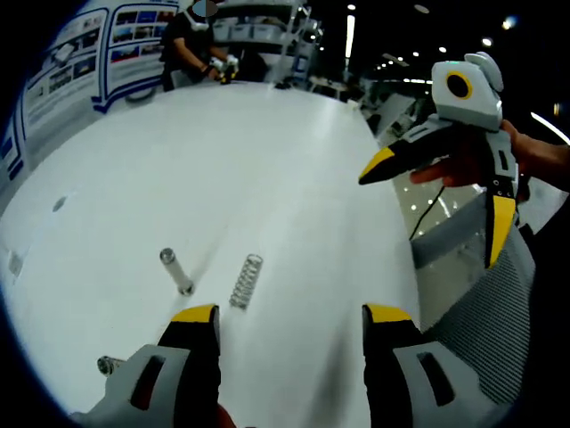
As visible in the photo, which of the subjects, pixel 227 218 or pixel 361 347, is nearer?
pixel 361 347

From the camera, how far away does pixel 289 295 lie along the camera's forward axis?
16.3cm

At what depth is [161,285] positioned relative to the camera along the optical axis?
13.9cm

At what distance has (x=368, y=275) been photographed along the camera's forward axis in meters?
0.194

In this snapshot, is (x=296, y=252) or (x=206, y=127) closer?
(x=296, y=252)

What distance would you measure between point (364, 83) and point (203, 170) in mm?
6617

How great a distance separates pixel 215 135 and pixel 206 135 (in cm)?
2.2

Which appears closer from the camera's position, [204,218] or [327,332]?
[327,332]

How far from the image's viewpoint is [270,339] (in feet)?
0.431

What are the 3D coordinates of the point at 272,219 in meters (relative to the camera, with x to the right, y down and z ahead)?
(-0.018, 0.002, 0.226)

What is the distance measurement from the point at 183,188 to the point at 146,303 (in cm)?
16.3

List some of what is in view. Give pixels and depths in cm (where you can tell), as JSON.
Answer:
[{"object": "person", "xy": [191, 40]}, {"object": "spring", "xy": [246, 281], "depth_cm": 16.1}]

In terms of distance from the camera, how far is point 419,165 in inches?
6.19

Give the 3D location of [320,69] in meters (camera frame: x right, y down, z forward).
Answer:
(0.922, -4.246, 4.128)

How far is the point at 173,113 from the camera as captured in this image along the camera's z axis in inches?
18.13

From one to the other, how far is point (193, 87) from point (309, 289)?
130.7 centimetres

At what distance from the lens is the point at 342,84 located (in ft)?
13.750

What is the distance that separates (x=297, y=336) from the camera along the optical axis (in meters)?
0.137
